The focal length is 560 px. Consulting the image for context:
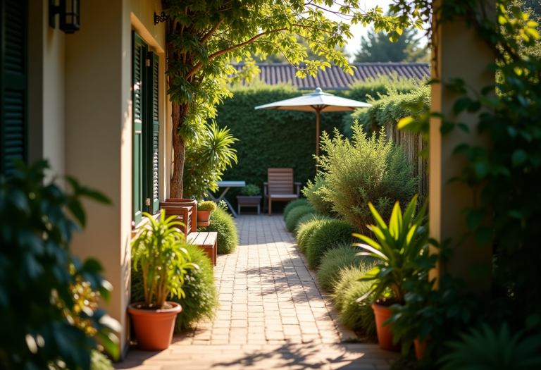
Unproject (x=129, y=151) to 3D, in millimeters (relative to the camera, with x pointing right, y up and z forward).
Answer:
(-1110, 261, 4445)

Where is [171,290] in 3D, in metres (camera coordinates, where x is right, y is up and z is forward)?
(-0.76, -0.81, 4.34)

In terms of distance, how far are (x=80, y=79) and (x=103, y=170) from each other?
26.5 inches

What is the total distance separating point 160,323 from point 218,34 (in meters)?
5.06

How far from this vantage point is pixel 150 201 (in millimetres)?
6156

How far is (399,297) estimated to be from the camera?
4273 mm

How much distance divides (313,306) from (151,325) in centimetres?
197

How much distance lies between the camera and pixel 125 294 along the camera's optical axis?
13.7ft

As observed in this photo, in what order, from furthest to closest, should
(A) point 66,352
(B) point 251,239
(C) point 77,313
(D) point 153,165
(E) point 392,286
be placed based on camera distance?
(B) point 251,239
(D) point 153,165
(E) point 392,286
(C) point 77,313
(A) point 66,352

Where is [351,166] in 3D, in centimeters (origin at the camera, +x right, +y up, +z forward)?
(110, 25, 759)

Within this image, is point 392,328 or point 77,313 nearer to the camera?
point 77,313

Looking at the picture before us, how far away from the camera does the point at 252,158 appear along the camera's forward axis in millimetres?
14000

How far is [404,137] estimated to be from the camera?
8805mm

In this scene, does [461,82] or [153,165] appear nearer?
[461,82]

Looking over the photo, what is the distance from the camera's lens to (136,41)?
207 inches

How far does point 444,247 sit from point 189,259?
76.3 inches

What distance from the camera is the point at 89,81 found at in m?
4.05

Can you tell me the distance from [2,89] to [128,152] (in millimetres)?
1385

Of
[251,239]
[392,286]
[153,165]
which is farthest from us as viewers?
[251,239]

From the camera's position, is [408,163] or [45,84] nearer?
[45,84]

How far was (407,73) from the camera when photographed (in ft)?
67.0

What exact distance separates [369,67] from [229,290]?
16691mm

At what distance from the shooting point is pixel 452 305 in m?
3.37
